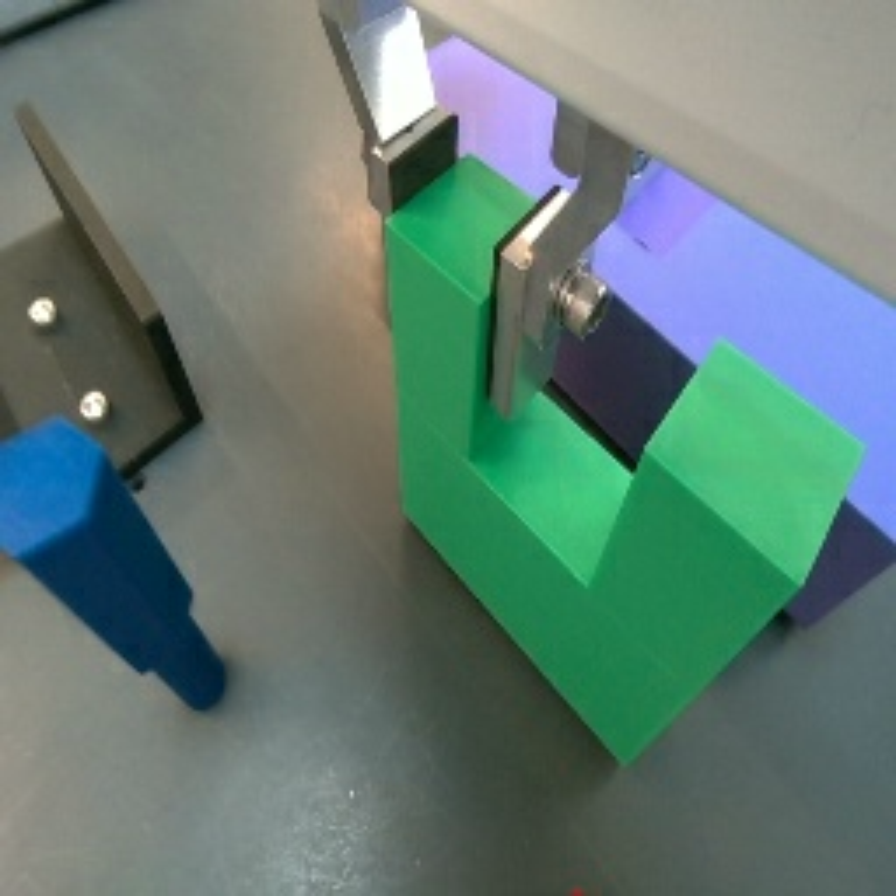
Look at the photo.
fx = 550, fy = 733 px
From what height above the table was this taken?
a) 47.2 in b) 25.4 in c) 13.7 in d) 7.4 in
d
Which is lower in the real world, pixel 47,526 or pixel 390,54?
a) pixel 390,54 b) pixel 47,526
b
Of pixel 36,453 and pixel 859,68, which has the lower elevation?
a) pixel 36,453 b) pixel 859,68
a
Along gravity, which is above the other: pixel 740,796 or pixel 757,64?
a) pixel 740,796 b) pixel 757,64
b
